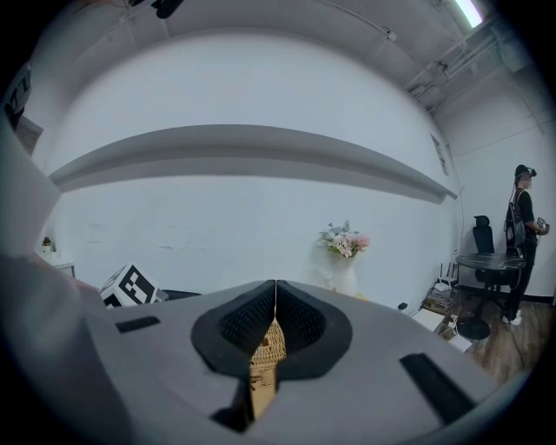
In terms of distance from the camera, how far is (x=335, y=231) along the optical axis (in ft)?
1.78

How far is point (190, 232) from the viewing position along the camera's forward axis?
1.734 feet

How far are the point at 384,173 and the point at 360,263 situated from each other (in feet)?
2.23

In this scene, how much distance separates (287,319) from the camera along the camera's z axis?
0.285 ft

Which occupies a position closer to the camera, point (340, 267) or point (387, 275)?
point (340, 267)

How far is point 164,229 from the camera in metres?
0.50

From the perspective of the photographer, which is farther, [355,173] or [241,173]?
[355,173]

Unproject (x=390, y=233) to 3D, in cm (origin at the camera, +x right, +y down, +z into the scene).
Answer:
(78.4, 9.8, 75.3)

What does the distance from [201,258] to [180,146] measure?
56.9cm

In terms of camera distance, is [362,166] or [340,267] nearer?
[340,267]

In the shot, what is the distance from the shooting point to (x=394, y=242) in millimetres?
760

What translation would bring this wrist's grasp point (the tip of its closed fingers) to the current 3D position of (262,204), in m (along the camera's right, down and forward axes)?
(-0.067, -0.121, 0.494)

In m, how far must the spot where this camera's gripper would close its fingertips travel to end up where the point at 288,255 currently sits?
0.52

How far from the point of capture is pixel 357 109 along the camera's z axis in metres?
0.58

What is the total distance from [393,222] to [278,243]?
84.4cm

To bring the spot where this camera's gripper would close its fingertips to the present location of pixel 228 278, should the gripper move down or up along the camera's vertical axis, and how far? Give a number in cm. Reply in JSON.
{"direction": "down", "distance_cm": 21.6}

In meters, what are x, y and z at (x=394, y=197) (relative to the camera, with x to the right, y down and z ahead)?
(0.874, -0.163, 0.790)

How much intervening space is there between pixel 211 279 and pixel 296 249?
42.1 cm

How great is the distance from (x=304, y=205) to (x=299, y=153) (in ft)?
0.94

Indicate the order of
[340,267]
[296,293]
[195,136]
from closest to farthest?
1. [296,293]
2. [195,136]
3. [340,267]

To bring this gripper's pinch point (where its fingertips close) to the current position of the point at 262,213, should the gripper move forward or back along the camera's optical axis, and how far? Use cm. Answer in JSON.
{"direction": "forward", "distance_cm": 49.1}

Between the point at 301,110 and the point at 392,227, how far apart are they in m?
0.94

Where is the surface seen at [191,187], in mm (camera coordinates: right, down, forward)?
(-411, -151, 542)

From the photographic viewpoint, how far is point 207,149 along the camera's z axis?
1.851ft

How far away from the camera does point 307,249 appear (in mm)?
626

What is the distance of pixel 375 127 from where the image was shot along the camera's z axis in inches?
23.51

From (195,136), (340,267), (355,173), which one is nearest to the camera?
(195,136)
